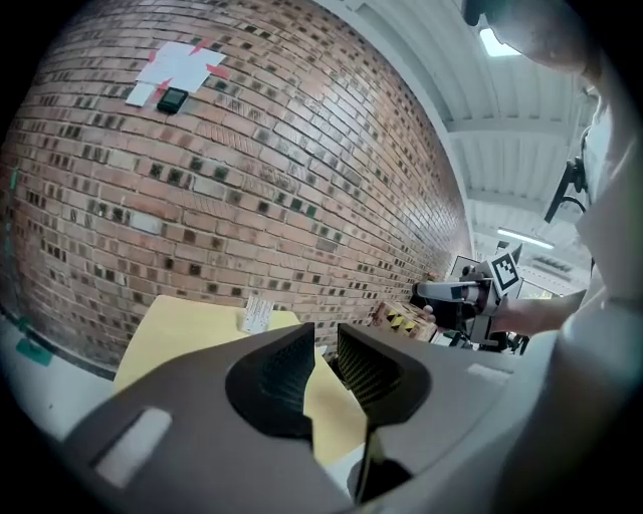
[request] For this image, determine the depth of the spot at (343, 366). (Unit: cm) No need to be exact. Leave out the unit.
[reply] 9
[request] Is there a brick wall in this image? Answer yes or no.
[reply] yes
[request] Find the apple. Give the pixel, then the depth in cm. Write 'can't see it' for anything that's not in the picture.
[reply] can't see it
